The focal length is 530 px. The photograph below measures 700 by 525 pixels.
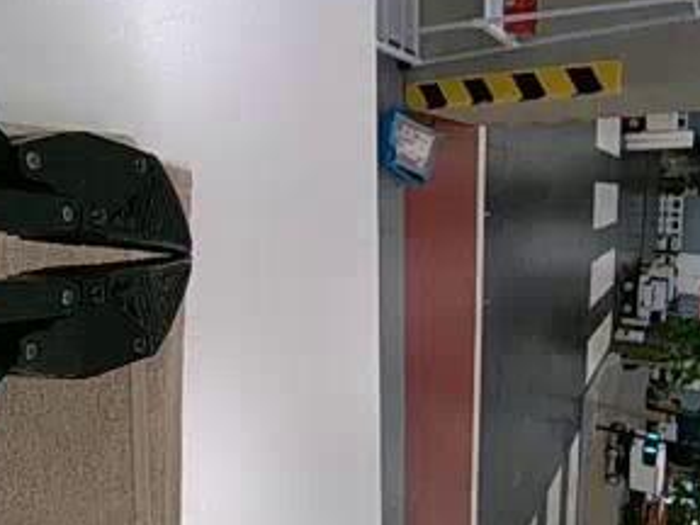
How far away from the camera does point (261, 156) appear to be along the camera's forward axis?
0.34 metres

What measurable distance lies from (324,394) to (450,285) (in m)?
2.31

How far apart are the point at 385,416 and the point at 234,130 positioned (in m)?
1.97

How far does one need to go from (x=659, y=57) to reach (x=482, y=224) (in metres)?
1.47

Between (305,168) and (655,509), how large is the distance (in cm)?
1184.8

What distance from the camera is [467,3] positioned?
75.07 inches

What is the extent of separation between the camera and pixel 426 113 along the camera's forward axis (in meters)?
2.28

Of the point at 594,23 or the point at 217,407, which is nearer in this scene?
the point at 217,407

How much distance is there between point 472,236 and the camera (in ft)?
9.36

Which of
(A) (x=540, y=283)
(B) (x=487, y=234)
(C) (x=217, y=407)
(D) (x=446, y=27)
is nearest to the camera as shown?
(C) (x=217, y=407)

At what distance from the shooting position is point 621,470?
306.32 inches

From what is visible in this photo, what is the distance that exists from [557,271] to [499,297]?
1.54 m

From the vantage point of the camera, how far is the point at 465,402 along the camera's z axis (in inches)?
115.72

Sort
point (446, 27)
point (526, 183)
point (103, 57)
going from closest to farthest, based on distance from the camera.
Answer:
point (103, 57)
point (446, 27)
point (526, 183)

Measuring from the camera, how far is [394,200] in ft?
6.89

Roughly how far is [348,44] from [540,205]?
3908 mm

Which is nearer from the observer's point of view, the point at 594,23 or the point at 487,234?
the point at 594,23

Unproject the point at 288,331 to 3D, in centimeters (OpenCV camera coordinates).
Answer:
(-4.3, 4.8, 37.0)

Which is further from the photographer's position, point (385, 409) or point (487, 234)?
point (487, 234)

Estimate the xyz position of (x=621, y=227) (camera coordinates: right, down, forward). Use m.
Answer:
(4.124, -0.538, 7.833)

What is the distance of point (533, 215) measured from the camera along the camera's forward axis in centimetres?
386.2

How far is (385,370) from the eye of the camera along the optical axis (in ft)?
6.96

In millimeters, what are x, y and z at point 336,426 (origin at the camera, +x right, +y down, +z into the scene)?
(-10, 132, 427)
